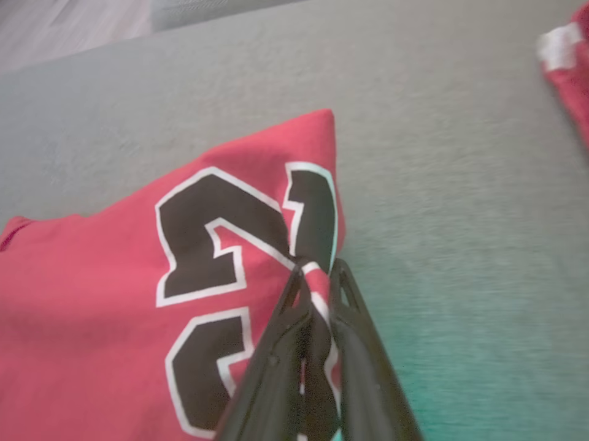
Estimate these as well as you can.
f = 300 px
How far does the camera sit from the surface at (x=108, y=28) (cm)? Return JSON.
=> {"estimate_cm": 127.3}
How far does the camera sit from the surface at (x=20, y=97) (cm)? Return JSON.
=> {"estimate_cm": 29.8}
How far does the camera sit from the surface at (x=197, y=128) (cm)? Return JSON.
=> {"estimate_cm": 20.2}
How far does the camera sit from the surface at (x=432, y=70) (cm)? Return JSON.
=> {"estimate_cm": 18.7}
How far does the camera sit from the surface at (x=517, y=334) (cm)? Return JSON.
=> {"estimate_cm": 10.9}
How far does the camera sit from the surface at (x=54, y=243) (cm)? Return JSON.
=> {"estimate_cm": 15.5}
